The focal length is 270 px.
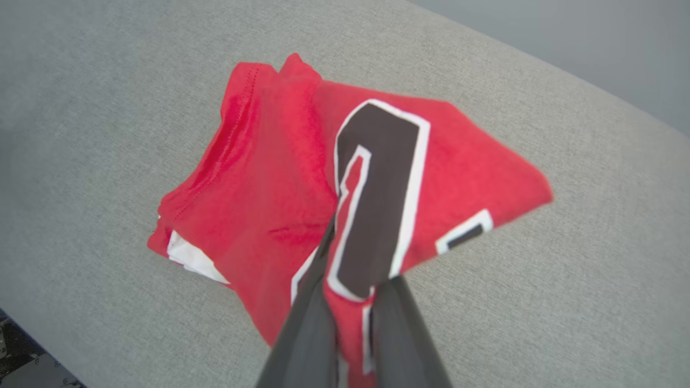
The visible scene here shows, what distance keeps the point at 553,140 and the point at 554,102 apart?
48 millimetres

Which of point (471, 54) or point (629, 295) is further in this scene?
point (471, 54)

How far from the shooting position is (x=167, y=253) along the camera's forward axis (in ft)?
0.645

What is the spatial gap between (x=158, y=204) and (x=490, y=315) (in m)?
0.269

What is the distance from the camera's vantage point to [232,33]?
0.262 m

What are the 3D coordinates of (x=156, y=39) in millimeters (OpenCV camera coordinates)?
(-187, -153, 258)

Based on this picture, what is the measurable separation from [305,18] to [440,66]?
0.147 m

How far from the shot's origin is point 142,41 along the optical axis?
0.257 meters

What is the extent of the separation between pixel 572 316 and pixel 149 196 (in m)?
0.343

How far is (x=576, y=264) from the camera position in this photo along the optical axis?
20.4cm

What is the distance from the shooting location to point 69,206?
0.212 m

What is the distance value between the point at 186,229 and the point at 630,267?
1.155 feet

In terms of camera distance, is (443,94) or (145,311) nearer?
(145,311)

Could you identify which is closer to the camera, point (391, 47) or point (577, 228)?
point (577, 228)

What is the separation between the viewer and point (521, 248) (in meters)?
0.206

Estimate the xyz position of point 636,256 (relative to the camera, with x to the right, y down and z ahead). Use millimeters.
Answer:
(245, 54, 210)

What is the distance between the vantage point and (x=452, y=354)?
0.185 m

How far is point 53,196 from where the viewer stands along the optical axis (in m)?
0.215

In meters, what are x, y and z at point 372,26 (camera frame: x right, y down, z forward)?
(0.030, -0.173, 0.275)

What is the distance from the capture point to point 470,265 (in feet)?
0.659

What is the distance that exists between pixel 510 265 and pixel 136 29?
1.350ft
